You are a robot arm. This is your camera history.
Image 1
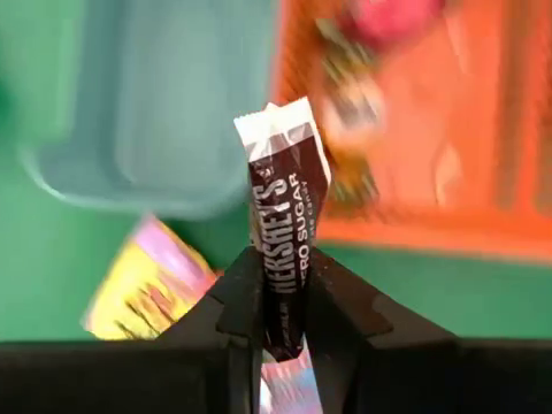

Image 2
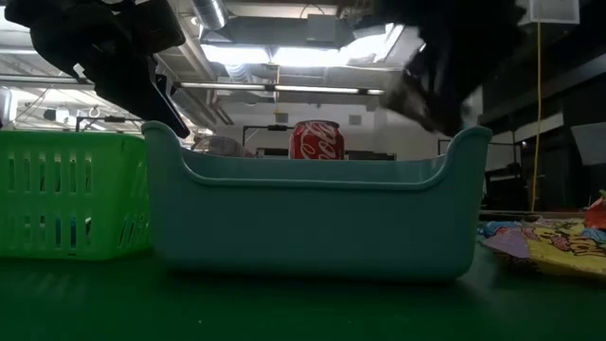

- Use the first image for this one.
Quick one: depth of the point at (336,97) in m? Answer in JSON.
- {"value_m": 0.178}
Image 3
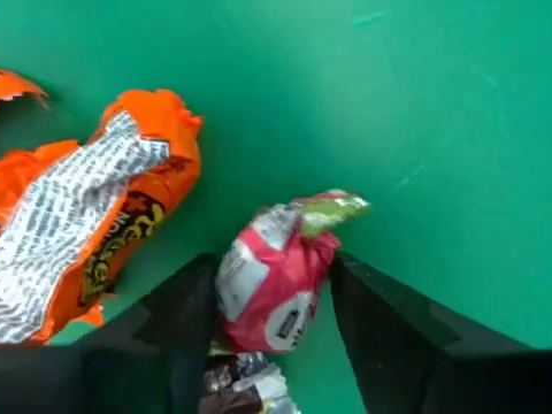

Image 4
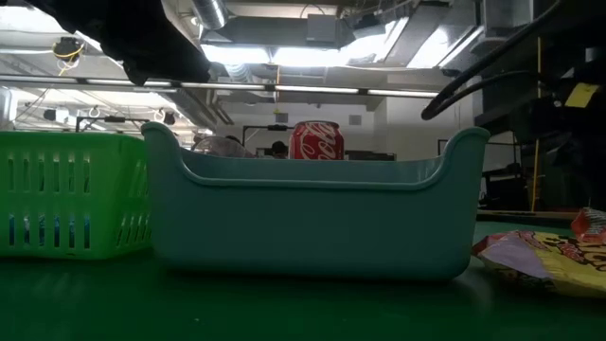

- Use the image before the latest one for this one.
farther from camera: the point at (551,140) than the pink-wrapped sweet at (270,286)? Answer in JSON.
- {"value": true}
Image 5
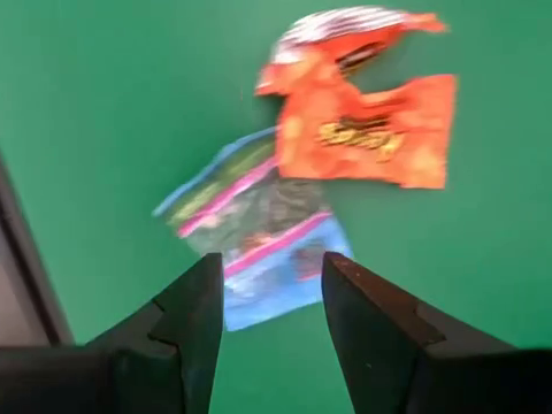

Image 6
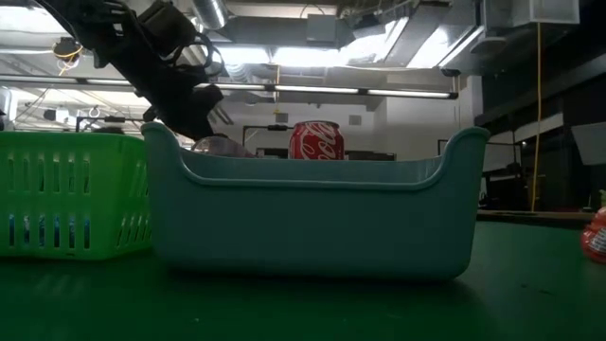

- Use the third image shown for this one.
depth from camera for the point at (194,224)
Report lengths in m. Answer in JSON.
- {"value_m": 0.108}
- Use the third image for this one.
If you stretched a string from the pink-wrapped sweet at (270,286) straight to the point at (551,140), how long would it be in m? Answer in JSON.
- {"value_m": 0.086}
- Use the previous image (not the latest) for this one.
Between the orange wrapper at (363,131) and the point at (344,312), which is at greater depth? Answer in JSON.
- {"value": "orange wrapper at (363,131)"}
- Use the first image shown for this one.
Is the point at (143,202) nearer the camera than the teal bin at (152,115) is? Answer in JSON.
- {"value": true}
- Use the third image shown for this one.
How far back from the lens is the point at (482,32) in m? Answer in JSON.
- {"value_m": 0.099}
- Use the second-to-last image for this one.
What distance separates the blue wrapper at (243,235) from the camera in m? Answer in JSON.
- {"value_m": 0.180}
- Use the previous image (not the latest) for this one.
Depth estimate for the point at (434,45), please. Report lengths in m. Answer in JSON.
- {"value_m": 0.185}
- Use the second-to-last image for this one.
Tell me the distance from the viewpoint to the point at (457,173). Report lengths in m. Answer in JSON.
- {"value_m": 0.198}
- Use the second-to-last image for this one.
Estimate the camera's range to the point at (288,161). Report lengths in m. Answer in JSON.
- {"value_m": 0.164}
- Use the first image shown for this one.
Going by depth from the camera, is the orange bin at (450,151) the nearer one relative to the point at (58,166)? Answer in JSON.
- {"value": false}
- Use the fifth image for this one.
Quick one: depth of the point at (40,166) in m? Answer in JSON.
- {"value_m": 0.173}
